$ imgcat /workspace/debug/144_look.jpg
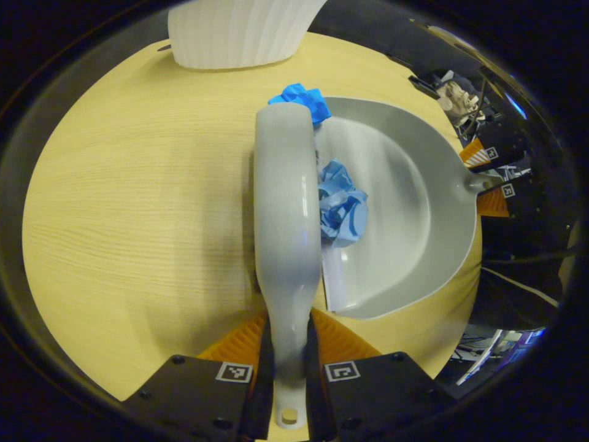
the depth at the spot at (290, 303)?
~9.4 cm
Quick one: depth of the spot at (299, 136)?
~10.4 cm
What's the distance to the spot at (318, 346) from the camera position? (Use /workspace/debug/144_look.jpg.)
~8.1 cm
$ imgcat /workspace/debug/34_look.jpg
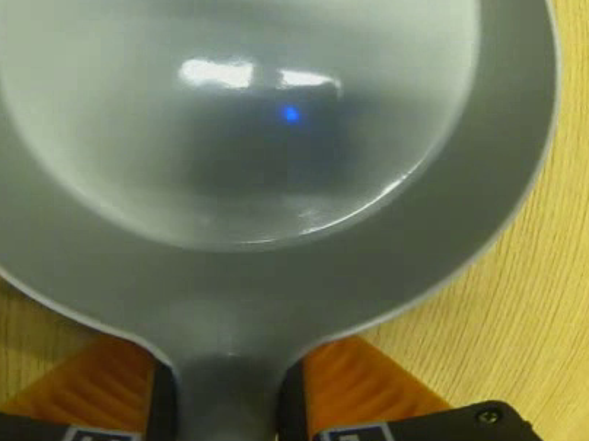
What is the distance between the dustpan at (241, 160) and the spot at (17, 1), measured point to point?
~9.8 cm
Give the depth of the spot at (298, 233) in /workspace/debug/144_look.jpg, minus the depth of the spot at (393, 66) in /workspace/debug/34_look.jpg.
-3.9 cm
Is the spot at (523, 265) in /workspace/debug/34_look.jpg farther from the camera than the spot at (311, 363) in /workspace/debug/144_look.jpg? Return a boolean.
true
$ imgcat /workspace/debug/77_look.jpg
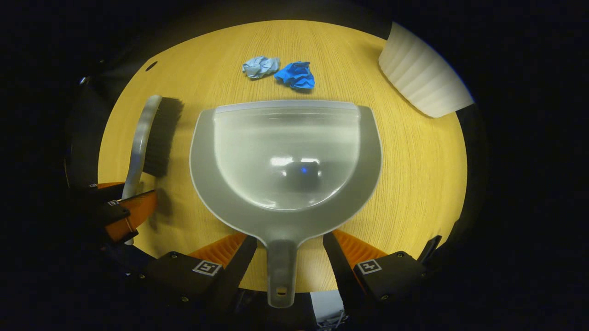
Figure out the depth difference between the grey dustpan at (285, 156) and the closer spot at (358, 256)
~6.5 cm
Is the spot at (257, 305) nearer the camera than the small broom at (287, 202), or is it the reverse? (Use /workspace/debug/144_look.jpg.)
the small broom at (287, 202)
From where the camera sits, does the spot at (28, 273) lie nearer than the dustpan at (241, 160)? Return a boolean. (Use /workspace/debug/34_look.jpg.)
true
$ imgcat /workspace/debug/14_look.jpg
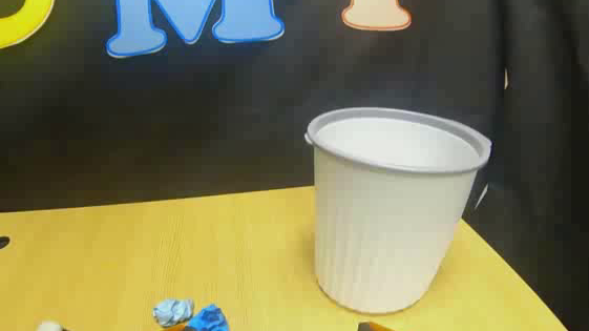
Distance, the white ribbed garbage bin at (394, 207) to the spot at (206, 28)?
~51.4 cm
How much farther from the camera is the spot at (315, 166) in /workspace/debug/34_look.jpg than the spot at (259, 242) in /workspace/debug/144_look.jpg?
4.2 cm
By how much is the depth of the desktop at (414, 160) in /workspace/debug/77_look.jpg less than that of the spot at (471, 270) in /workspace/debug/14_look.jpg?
29.5 cm
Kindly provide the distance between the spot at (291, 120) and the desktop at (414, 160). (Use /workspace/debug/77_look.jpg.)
~18.1 cm
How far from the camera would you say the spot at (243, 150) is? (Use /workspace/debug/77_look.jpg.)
~15.1 cm
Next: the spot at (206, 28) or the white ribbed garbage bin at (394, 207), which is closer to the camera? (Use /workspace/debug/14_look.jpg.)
the white ribbed garbage bin at (394, 207)
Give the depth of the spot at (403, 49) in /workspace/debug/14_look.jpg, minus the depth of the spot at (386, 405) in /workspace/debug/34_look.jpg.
59.3 cm
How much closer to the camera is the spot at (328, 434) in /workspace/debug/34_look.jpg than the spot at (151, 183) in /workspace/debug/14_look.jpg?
60.4 cm
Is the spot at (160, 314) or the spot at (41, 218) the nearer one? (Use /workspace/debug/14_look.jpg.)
the spot at (160, 314)
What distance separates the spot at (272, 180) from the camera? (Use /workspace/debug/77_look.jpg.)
~15.0 cm
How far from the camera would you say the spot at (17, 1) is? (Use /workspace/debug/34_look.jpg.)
~11.9 cm
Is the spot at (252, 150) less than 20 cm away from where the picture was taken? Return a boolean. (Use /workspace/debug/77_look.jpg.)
true
